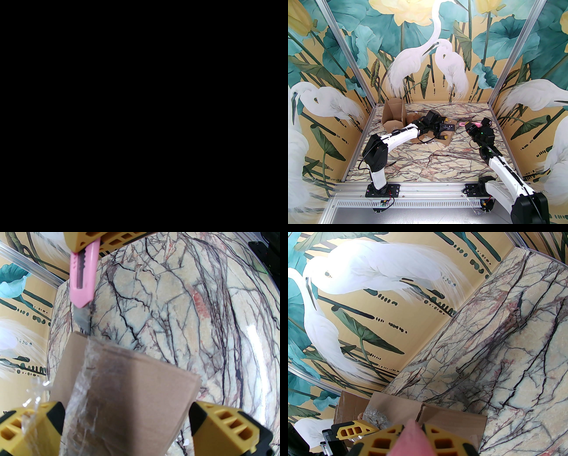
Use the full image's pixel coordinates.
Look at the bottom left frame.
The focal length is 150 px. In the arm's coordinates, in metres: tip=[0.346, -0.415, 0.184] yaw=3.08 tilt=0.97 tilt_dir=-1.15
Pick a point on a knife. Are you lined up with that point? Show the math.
Knife: pixel (83, 275)
Spot straight below the gripper: (176, 394)
Error right in the image ≈ -0.016 m
Error up in the image ≈ 0.098 m
Image right, in the arm's axes = (cos(yaw), sin(yaw)) = (cos(3.08), sin(3.08)) = (-0.998, 0.062)
Image up, in the arm's axes = (-sin(yaw), cos(yaw)) = (-0.062, -0.998)
Move = error right × image right + error up × image up = -0.016 × (-0.998, 0.062) + 0.098 × (-0.062, -0.998) = (0.010, -0.099) m
Goal = tip + move = (0.346, -0.415) + (0.010, -0.099) = (0.356, -0.514) m
Length of the move = √(0.010² + (-0.099)²) = 0.100 m
Lined up (within 0.02 m)? 0.100 ≥ 0.02, so no
